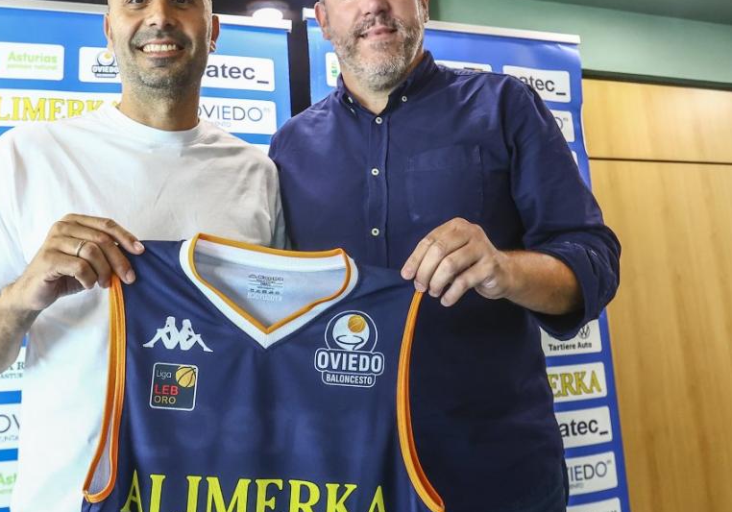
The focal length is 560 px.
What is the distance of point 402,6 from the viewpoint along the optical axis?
1.32 meters

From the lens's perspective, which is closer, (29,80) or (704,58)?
(29,80)

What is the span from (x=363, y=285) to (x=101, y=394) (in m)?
0.52

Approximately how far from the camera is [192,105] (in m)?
1.27

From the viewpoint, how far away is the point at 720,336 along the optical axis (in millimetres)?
3126

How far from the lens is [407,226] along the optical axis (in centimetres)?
121

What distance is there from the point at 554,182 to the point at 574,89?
1.60 meters

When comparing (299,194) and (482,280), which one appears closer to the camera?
(482,280)

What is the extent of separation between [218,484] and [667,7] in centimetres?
346

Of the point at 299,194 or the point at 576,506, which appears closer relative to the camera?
the point at 299,194

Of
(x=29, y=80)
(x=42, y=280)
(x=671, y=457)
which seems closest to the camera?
(x=42, y=280)

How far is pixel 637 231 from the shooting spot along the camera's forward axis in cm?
303

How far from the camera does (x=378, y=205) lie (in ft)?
4.00

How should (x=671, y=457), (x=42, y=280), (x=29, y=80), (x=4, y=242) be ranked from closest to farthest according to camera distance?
1. (x=42, y=280)
2. (x=4, y=242)
3. (x=29, y=80)
4. (x=671, y=457)

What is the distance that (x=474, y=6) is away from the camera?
2.80 metres

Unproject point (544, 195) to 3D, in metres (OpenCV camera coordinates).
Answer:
(0.37, -0.13, 1.22)

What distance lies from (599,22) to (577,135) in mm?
955

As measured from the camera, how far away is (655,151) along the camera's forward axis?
3157mm

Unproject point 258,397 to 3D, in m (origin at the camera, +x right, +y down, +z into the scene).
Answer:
(-0.17, 0.22, 0.87)

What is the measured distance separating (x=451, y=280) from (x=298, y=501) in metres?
0.42

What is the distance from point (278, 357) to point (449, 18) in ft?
7.61

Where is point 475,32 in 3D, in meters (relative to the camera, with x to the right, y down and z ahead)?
(0.45, -0.96, 2.47)

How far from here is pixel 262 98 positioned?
214 centimetres
